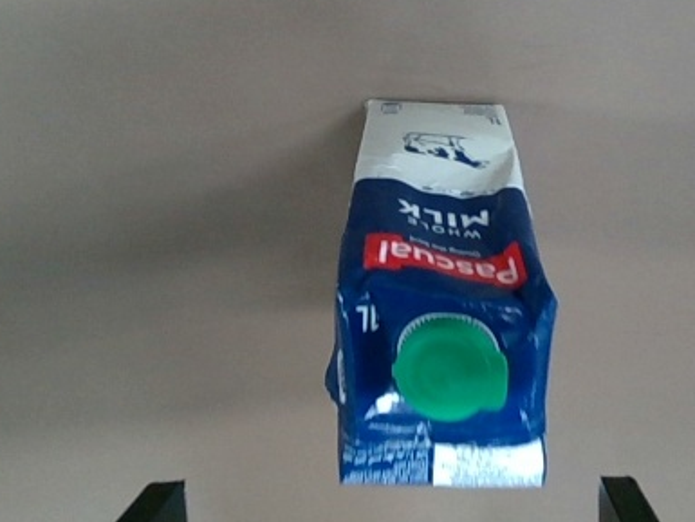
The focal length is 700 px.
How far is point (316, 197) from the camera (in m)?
0.40
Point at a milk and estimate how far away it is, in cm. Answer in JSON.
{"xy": [439, 324], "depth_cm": 21.6}
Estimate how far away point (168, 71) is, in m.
0.37
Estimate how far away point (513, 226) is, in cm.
26.2
